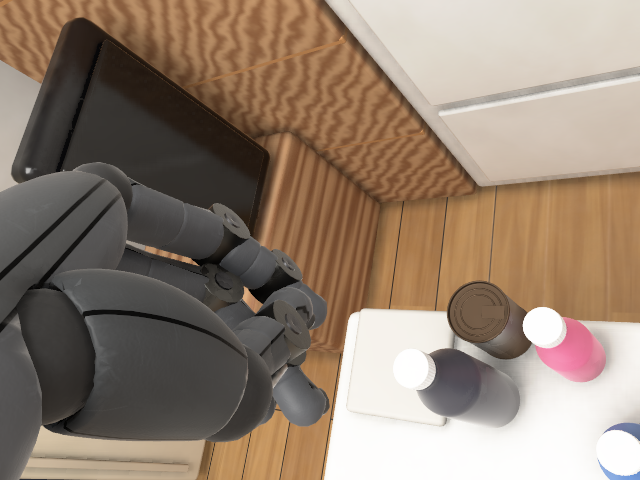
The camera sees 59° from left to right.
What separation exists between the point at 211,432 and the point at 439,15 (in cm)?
95.4

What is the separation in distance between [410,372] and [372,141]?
0.954 meters

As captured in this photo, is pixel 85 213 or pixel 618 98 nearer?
pixel 85 213

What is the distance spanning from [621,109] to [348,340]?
741 millimetres

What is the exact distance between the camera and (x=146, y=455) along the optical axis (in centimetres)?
155.1

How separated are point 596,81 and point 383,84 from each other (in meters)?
0.398

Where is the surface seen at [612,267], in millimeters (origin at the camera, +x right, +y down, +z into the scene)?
(679, 64, 1303)

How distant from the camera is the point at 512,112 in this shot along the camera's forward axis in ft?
3.823

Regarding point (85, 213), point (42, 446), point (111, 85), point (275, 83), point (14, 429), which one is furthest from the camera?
point (42, 446)

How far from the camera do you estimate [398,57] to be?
3.465ft

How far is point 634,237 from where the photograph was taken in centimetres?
129.8

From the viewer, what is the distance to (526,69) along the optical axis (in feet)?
3.370

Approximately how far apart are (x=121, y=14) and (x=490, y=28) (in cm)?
67.5

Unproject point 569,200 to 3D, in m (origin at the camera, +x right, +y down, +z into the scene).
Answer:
(0.628, -0.099, 1.413)

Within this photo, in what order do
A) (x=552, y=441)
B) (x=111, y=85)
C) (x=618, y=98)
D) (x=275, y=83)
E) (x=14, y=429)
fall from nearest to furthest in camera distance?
1. (x=14, y=429)
2. (x=552, y=441)
3. (x=111, y=85)
4. (x=618, y=98)
5. (x=275, y=83)

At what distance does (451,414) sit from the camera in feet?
1.739

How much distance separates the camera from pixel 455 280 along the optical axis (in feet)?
4.963

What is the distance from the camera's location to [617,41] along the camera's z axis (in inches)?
36.29

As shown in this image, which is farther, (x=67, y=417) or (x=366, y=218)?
(x=366, y=218)

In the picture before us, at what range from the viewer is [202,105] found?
46.50 inches

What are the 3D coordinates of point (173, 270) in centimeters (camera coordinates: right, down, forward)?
(-3.6, 0.7, 13.7)

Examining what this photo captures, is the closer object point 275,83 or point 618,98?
point 618,98

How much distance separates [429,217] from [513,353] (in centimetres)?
101.1
